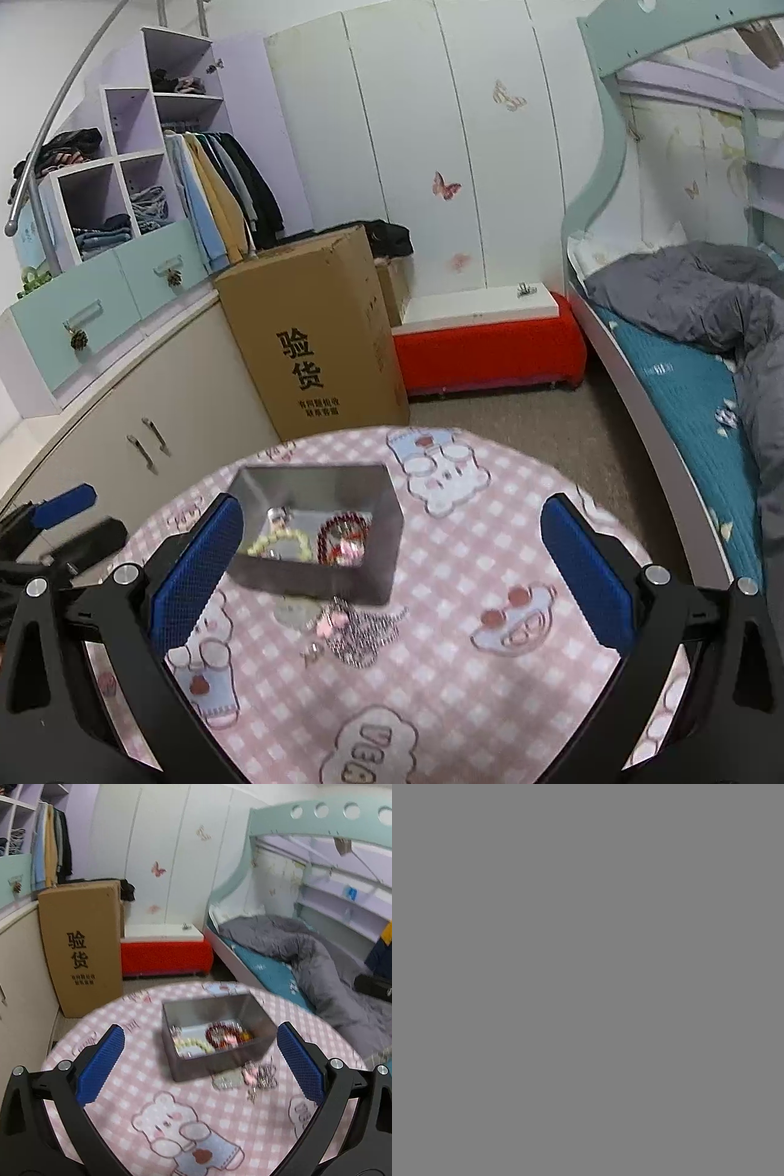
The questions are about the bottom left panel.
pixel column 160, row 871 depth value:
139.3cm
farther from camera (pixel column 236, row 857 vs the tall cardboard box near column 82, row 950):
Pixel column 236, row 857
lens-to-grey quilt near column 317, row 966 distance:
88.1cm
